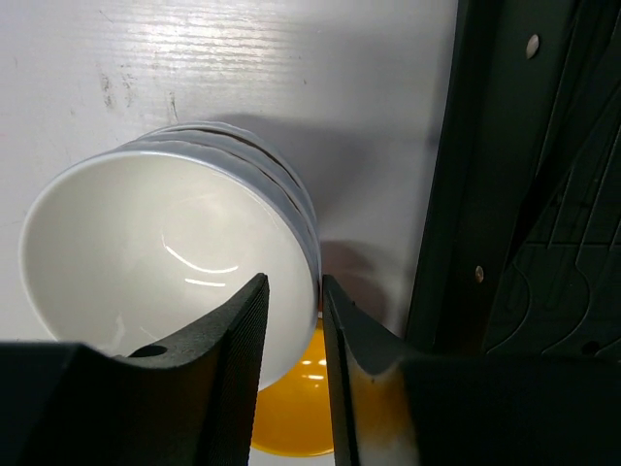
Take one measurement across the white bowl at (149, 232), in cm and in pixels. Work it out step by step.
True size ≈ 11.1 cm
Edge pixels: (26, 220), (317, 286)
Apparent size = √((317 - 26)² + (286 - 220)²) = 298 px
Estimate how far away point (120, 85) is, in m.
0.23
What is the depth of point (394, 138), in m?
0.24
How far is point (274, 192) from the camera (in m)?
0.14
